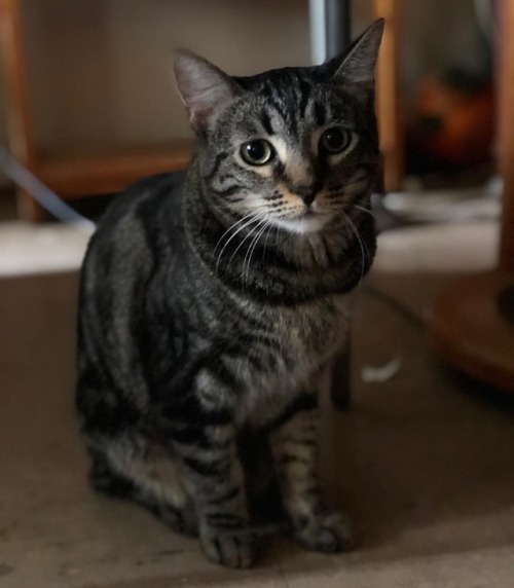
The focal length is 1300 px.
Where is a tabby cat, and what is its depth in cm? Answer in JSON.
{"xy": [233, 304], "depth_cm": 91.7}
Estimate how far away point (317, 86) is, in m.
0.90
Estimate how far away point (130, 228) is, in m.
1.00
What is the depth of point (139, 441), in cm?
100.1
